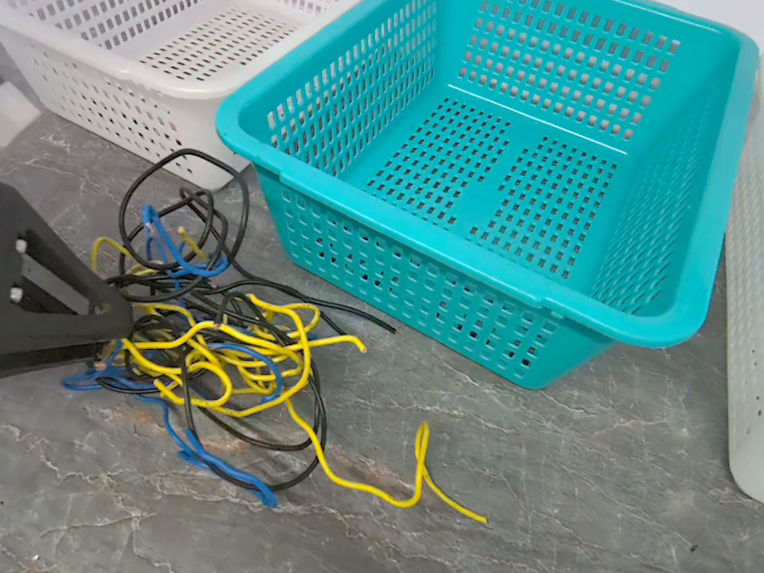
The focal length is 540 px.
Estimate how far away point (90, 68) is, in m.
0.36
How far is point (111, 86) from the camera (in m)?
0.37
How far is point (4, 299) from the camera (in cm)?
20.1
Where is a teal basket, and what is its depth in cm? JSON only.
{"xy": [490, 145], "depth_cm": 47.8}
